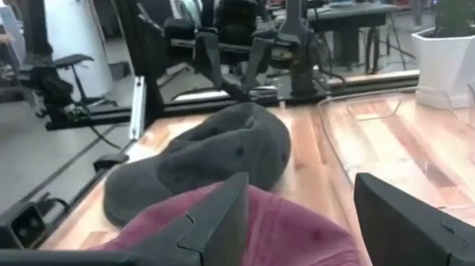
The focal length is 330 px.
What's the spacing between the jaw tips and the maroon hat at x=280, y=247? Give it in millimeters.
Around 179 mm
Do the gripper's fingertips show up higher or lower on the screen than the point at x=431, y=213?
Higher
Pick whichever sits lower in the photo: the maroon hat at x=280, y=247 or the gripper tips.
The maroon hat at x=280, y=247
